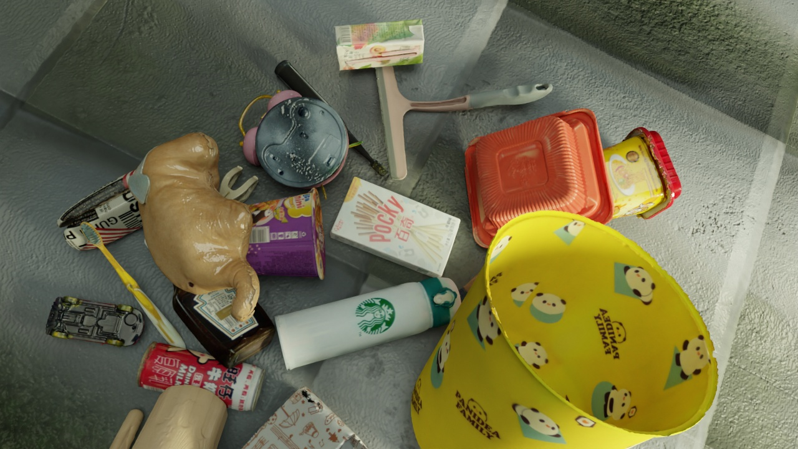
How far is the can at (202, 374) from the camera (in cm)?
66.2
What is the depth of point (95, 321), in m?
0.66
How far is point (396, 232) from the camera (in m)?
0.75
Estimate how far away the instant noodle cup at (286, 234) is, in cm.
70.0
